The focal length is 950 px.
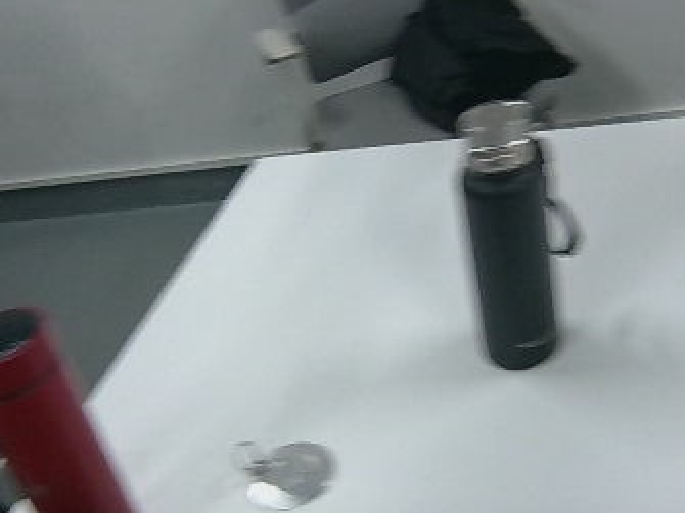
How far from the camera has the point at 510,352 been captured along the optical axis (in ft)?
2.308

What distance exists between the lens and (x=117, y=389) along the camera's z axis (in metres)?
0.820

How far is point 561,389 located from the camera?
68.5cm

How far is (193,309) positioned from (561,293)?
34.0cm

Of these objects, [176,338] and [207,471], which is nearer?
[207,471]

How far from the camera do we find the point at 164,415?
774 millimetres

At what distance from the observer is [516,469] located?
0.638m

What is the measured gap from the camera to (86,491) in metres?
0.619

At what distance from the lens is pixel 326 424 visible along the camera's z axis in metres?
0.716

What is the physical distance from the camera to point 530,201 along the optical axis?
25.44 inches

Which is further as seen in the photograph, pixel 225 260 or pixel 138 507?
pixel 225 260

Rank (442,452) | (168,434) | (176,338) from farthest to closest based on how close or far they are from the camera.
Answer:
(176,338)
(168,434)
(442,452)

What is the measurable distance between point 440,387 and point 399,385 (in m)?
0.033

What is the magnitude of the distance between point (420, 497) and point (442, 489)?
0.053 ft

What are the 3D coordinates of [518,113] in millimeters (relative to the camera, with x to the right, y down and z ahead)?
(122, -100, 655)

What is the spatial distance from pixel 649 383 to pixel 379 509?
0.697 feet

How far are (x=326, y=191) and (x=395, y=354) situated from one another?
29.3cm

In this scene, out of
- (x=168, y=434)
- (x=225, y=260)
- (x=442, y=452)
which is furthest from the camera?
(x=225, y=260)

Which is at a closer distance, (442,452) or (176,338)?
(442,452)

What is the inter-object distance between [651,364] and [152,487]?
14.78 inches

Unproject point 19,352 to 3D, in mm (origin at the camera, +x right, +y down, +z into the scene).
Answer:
(-187, 56, 559)

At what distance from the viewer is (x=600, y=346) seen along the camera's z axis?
27.97 inches

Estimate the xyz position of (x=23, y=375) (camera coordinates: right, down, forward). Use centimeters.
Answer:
(-18.6, 6.9, 56.3)
